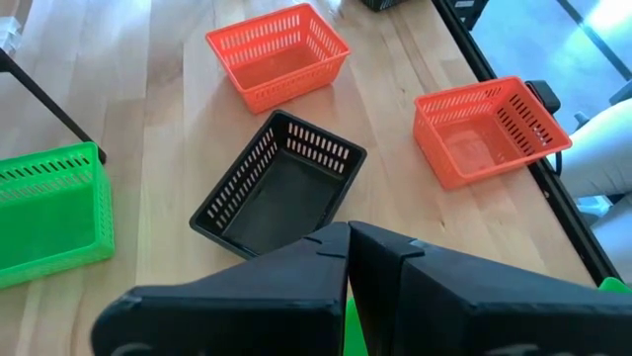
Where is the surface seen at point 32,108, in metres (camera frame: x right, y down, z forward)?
(-0.347, -0.086, 0.383)

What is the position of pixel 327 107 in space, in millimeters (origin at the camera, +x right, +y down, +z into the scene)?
(12, -97, 431)

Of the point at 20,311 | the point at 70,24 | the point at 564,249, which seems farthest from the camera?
the point at 70,24

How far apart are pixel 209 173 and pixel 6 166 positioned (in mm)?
189

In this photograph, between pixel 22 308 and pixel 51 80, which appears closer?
pixel 22 308

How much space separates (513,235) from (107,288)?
1.420 feet

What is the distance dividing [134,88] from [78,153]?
130 mm

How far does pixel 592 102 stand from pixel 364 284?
1.766m

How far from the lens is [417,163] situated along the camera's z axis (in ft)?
1.318

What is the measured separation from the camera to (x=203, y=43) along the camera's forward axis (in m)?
0.465

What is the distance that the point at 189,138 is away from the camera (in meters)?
0.385

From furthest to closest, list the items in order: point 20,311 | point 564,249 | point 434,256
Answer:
point 564,249 > point 20,311 > point 434,256

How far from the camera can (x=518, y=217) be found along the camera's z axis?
1.248 feet

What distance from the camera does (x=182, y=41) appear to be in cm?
46.2

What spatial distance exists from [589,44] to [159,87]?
2006mm

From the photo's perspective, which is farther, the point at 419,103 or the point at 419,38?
the point at 419,38

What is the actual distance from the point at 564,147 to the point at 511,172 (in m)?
0.064

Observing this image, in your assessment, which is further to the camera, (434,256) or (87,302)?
(87,302)

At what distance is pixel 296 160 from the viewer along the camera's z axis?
0.386 m

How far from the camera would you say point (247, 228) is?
33.9 cm

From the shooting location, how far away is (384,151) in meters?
0.405

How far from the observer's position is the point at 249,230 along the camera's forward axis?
0.338 m

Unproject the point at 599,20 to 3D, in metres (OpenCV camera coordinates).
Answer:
(1.452, -0.819, 1.636)
